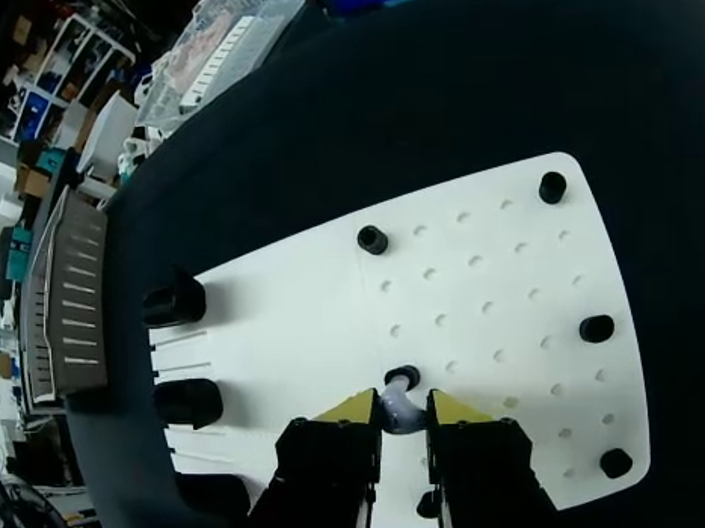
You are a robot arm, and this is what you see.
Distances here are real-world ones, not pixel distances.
The distance from the spot at x=639, y=85 to the spot at x=239, y=429 is 310 millimetres.
In the real scene, the spot at x=237, y=293 and the spot at x=340, y=388 are separated by 81 millimetres, point to point.
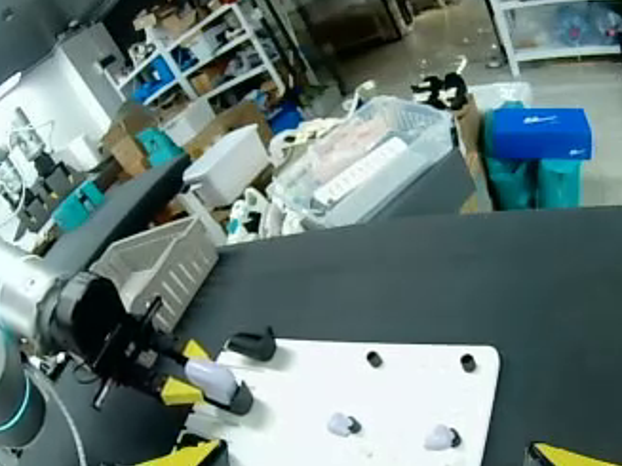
The distance from the spot at x=200, y=145 to the spot at x=472, y=12 is 4343 millimetres.
In the real scene, the spot at x=164, y=126 and the spot at x=362, y=61 are separated by 2872 millimetres, point to point.
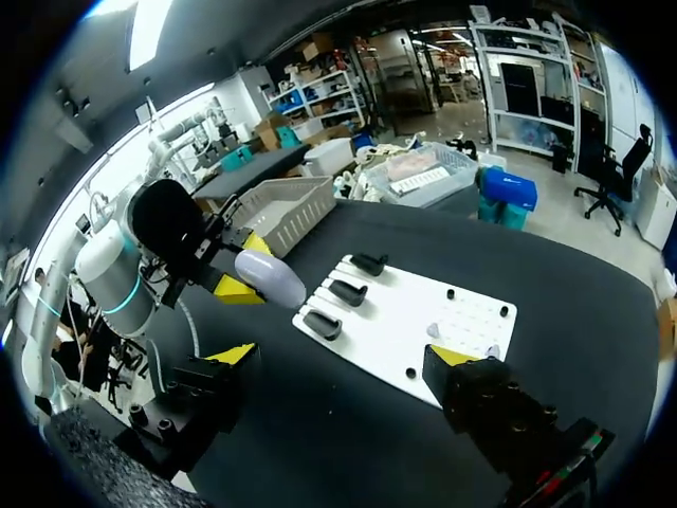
The distance from the spot at x=204, y=138 to the spot at x=487, y=115 is 3448 millimetres.
In the real scene, the spot at x=304, y=256 and the spot at x=421, y=292 are separated by 258 millimetres, point to point.
